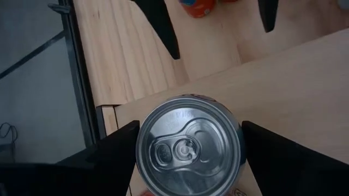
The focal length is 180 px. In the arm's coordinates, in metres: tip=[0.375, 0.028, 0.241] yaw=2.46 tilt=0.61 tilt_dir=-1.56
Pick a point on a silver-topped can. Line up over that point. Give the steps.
Silver-topped can: pixel (188, 147)
Spot straight below the gripper: (192, 130)
Offset right in the picture ≈ 0.006 m (measured in the arm's xy plane; from this camera angle, the point appears left of the landing spot)
Offset up in the picture ≈ -0.006 m
Picture right, in the arm's axes = (cos(yaw), sin(yaw)) = (cos(2.46), sin(2.46)) = (-0.777, 0.630)
Picture up, in the arm's axes = (-sin(yaw), cos(yaw)) = (-0.630, -0.777)
Move = offset right · picture right + offset up · picture up = 0.006 · (-0.777, 0.630) + (-0.006) · (-0.630, -0.777) = (-0.001, 0.008) m
Target = tip + move = (0.375, 0.028) + (-0.001, 0.008) = (0.374, 0.036) m
Distance to move = √((-0.001)² + 0.008²) = 0.008 m
Lined up before the move (within 0.02 m)? 0.008 < 0.02, so yes
